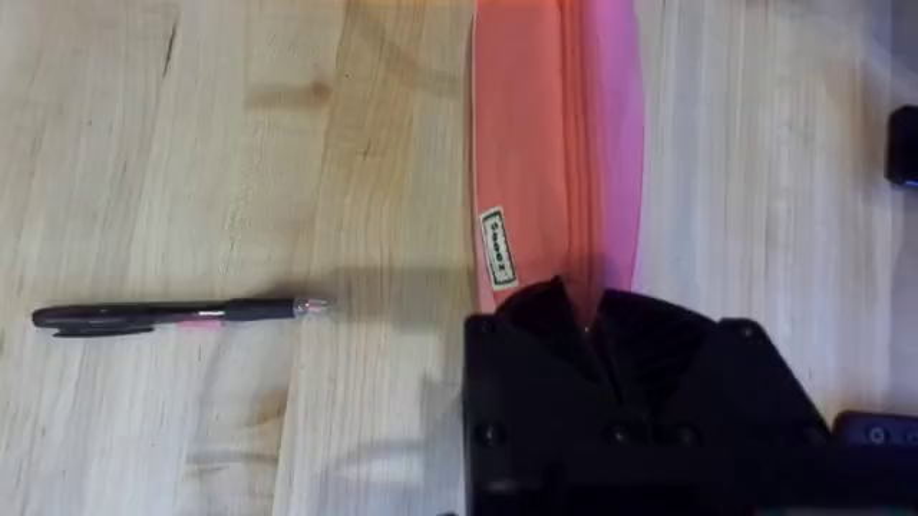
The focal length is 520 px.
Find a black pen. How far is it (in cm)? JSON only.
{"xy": [181, 314], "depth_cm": 26.4}
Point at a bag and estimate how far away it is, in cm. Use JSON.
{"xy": [552, 136], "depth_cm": 20.8}
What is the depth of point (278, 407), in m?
0.265
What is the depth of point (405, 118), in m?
0.290
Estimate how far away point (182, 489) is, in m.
0.258
